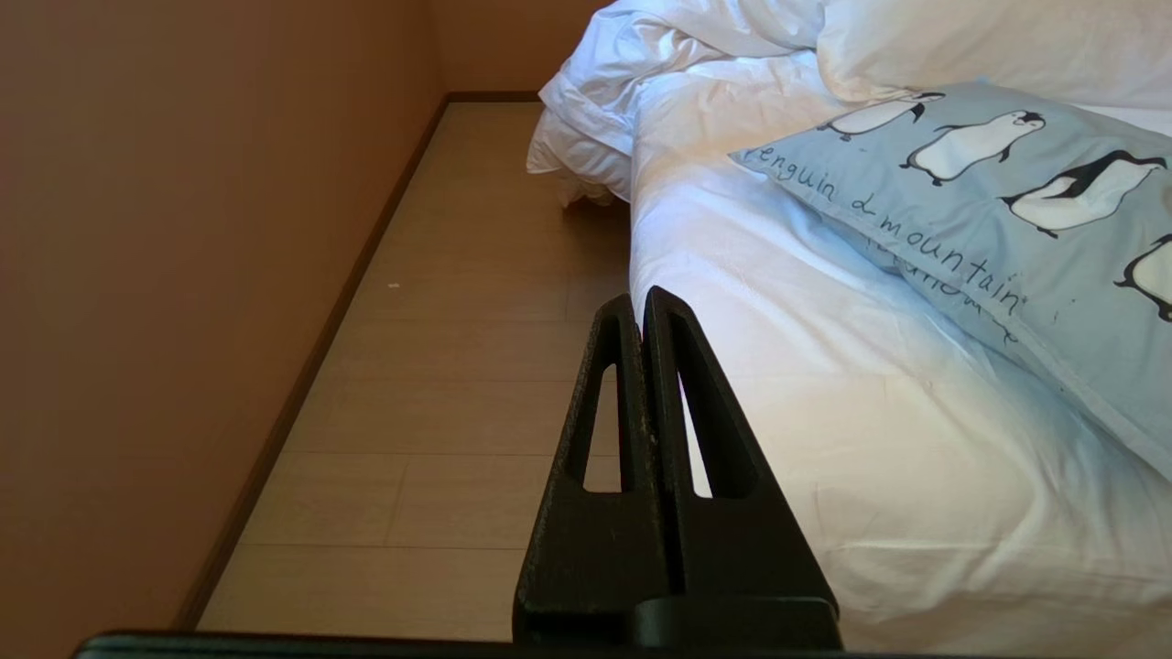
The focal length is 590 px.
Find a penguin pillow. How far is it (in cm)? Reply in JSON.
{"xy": [994, 190], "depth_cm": 53.5}
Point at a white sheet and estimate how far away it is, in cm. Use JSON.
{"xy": [986, 520], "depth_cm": 45.5}
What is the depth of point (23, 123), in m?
0.707
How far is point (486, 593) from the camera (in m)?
1.001
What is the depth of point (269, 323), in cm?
121.4
